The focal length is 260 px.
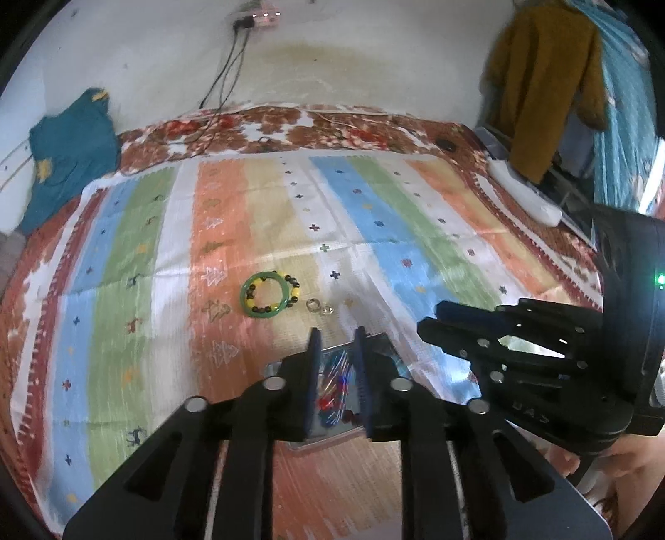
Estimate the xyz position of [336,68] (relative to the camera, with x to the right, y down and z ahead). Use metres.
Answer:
(-0.001, -0.779, 0.733)

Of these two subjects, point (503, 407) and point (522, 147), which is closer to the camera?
point (503, 407)

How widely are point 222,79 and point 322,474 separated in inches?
42.27

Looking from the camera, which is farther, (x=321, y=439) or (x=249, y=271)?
(x=249, y=271)

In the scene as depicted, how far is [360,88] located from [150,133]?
813mm

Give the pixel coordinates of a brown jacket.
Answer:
(545,78)

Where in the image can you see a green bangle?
[266,294]

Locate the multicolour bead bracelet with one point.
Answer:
(333, 393)

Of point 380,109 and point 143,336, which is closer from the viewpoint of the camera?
point 143,336

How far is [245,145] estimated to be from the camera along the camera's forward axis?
65.4 cm

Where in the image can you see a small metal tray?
(308,445)

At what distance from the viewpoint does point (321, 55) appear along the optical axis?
0.675 metres

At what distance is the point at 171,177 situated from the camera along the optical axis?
0.503m

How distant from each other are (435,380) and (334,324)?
0.156 meters

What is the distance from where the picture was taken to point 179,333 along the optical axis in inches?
11.03

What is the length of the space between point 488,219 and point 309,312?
22.98 inches

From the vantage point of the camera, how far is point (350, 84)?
2.625 feet

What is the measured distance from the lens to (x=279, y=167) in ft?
1.947

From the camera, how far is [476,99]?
36.21 inches

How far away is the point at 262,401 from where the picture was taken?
0.065 meters

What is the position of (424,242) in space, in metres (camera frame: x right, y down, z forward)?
(0.176, -0.066, 0.488)
